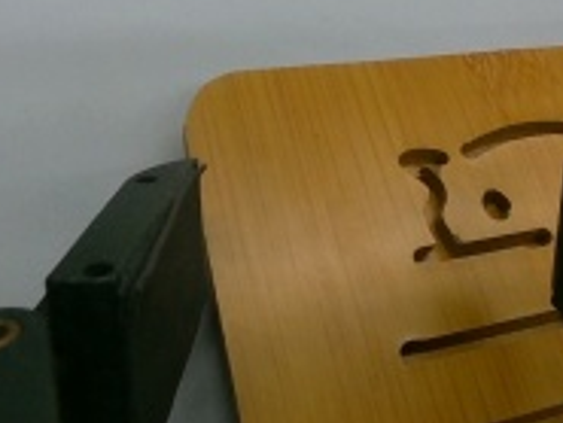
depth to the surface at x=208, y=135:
127 mm
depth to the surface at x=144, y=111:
134 mm
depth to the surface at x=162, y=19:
145 mm
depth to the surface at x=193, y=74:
140 mm
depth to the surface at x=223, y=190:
122 mm
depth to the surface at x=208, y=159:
125 mm
